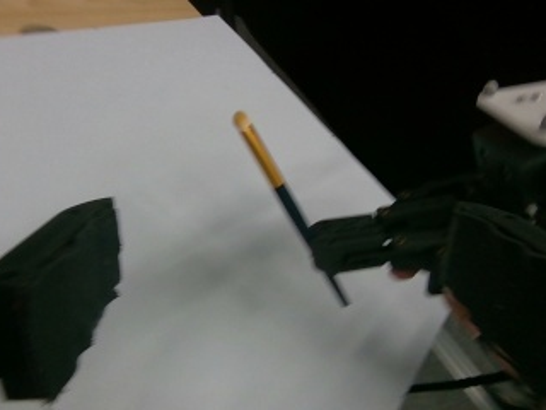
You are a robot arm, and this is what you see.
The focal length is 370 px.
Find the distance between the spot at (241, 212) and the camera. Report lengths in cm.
~36.9 cm
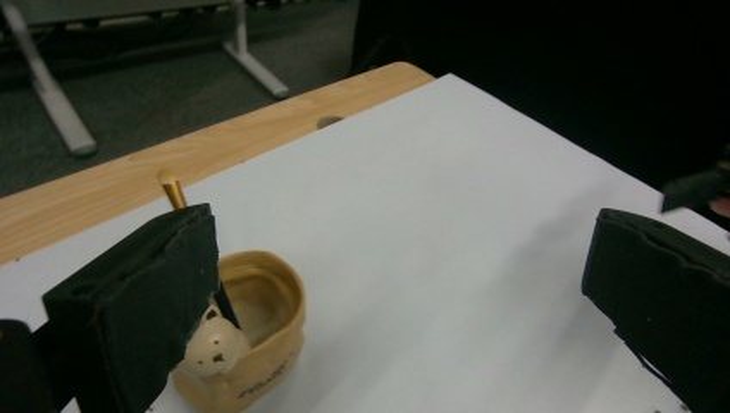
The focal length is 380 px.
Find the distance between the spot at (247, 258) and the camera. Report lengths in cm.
~23.9 cm
